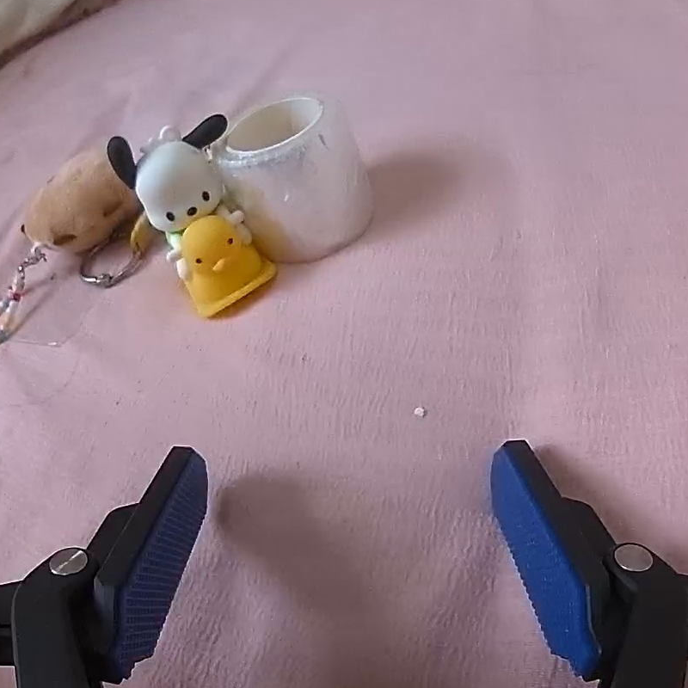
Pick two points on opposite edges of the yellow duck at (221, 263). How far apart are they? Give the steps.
Actual size ≈ 2.7 cm
Opposite edges: (194, 222), (243, 298)
Apparent size = √((243 − 194)² + (298 − 222)²) = 90 px
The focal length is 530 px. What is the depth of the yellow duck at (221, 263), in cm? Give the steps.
Depth = focal length × actual size / apparent size = 530 × 2.7 / 90 = 15.9 cm
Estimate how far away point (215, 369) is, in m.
0.14
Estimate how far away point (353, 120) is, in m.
0.21
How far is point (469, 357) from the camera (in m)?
0.12
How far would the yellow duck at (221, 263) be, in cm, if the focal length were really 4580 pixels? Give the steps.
Depth = focal length × actual size / apparent size = 4580 × 2.7 / 90 = 137.4 cm
